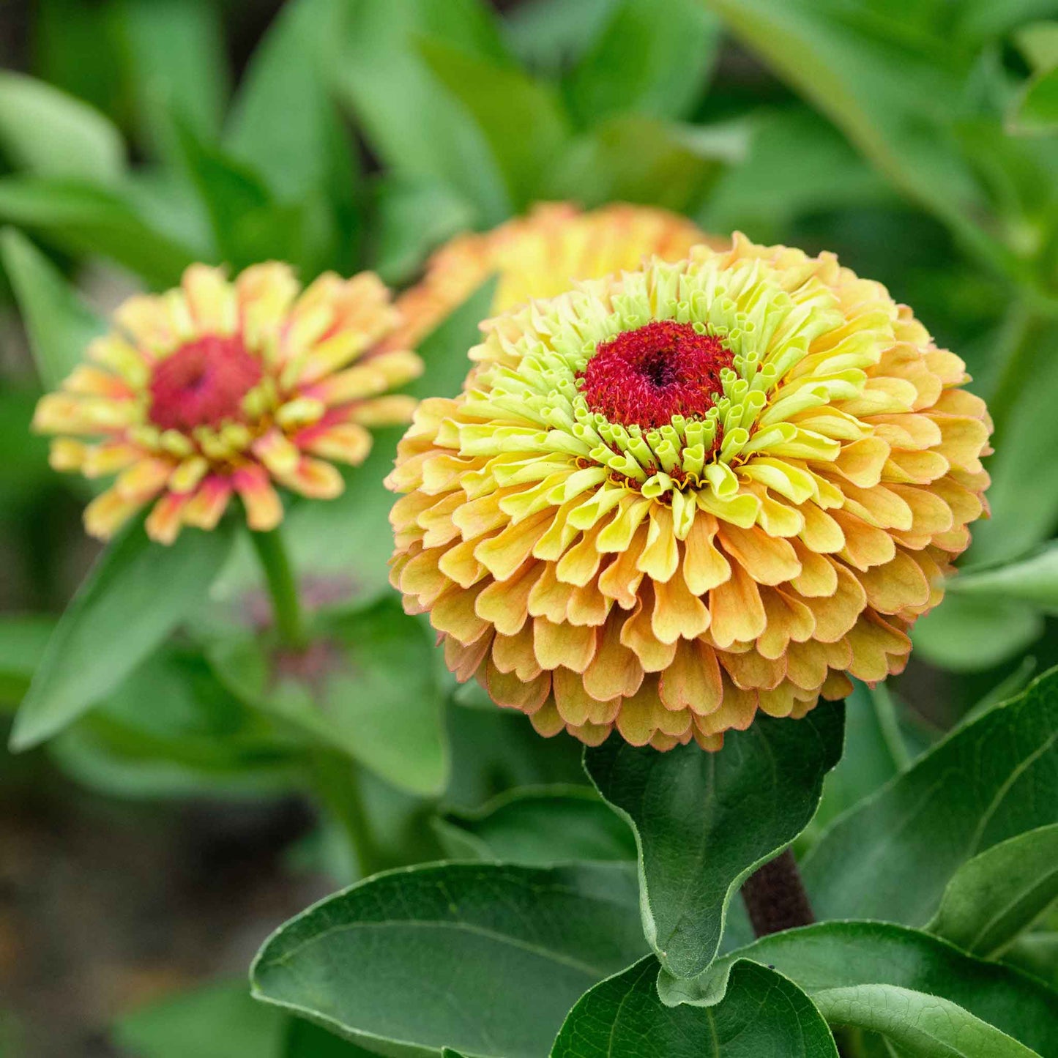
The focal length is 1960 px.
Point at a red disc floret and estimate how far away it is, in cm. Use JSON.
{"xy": [655, 375], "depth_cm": 23.1}
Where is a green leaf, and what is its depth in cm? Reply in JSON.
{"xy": [713, 819], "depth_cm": 23.4}
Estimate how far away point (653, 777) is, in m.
0.24
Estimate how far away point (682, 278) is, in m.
0.24
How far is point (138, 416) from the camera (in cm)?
31.5
